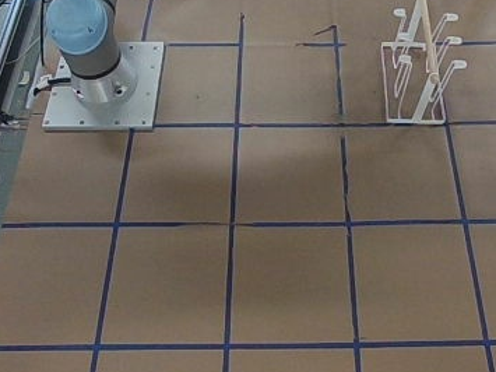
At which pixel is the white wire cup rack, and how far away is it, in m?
(418, 70), 1.237 m
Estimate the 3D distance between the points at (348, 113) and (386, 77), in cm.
13.9
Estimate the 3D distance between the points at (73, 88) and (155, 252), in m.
0.45
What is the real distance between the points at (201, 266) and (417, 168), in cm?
50.0
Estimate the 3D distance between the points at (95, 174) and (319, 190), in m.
0.49
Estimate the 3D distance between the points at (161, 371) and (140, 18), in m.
0.86
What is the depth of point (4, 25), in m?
2.22
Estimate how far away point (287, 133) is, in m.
1.17
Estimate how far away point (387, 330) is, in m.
0.95
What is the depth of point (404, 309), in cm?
97.5
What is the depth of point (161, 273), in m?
1.01
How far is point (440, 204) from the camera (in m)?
1.08
